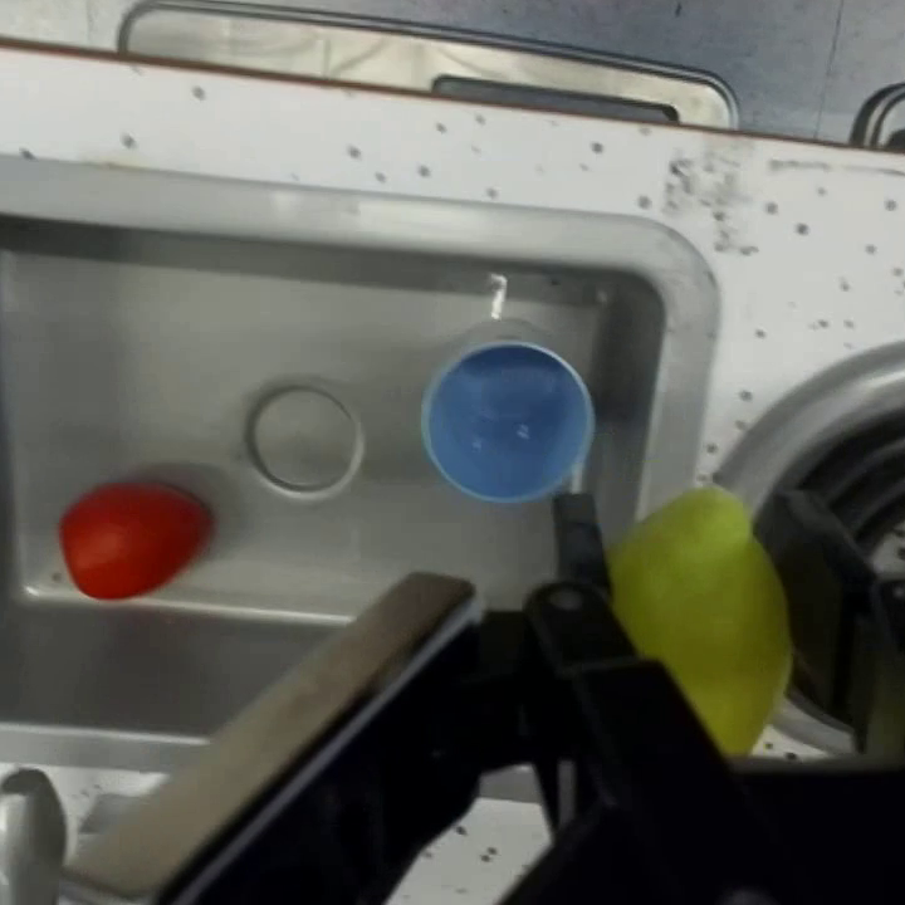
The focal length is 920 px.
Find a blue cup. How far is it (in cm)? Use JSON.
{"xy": [509, 422], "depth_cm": 26.7}
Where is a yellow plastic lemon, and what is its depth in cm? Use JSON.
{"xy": [707, 616], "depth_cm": 14.4}
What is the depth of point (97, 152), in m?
0.240
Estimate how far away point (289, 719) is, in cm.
9.8
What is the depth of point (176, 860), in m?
0.078
